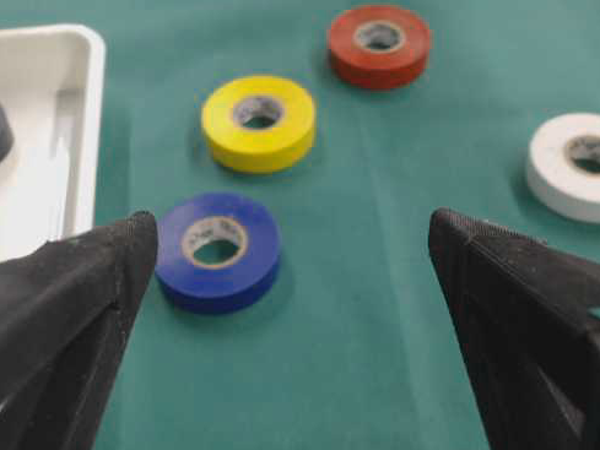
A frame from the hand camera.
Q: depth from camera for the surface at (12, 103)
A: around 55.1 centimetres
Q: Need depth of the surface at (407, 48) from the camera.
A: around 55.5 centimetres
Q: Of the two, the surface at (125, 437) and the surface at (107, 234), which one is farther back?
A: the surface at (125, 437)
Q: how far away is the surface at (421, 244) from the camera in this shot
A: around 46.8 centimetres
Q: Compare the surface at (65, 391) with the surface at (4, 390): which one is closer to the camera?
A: the surface at (4, 390)
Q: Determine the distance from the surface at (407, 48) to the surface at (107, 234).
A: around 44.7 centimetres
